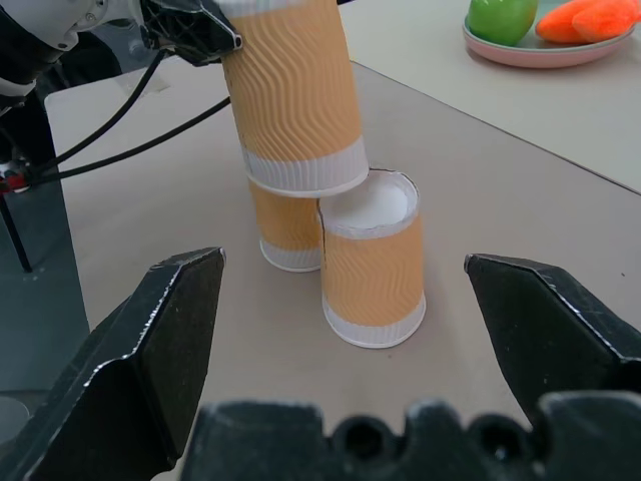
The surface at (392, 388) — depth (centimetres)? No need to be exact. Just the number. 21
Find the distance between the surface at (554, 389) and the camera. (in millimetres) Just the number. 69
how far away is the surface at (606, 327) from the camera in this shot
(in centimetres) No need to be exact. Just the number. 6
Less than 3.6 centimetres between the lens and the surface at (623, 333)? No.
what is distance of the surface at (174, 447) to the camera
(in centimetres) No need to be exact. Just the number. 7
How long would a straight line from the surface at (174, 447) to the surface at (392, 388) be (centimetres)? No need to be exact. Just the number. 17
